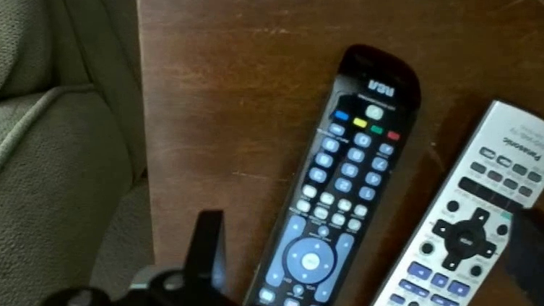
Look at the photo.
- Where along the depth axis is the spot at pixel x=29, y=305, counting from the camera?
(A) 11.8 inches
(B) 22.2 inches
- A
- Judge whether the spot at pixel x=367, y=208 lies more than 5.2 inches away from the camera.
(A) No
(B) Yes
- B
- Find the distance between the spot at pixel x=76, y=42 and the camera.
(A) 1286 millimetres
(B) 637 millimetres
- B
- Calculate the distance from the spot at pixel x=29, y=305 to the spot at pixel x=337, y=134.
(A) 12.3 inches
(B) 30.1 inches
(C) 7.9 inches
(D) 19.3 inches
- C
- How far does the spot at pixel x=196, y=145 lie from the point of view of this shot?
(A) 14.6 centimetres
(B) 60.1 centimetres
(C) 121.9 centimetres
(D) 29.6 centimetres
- D
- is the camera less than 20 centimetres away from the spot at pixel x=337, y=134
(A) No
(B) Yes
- A
